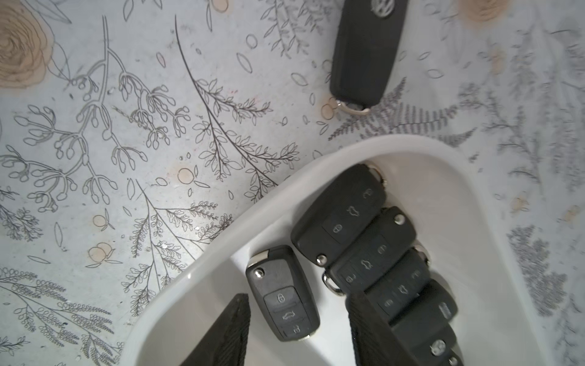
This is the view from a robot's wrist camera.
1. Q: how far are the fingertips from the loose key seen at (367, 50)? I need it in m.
Approx. 0.124 m
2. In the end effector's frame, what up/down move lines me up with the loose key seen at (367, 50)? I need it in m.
Up by 0.098 m
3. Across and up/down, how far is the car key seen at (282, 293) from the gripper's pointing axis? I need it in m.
Left by 0.008 m and down by 0.028 m
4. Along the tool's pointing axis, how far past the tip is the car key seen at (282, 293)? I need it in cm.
Approx. 2.5 cm
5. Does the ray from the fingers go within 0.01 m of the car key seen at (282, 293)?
Nope
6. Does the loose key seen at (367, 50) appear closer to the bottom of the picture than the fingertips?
Nope
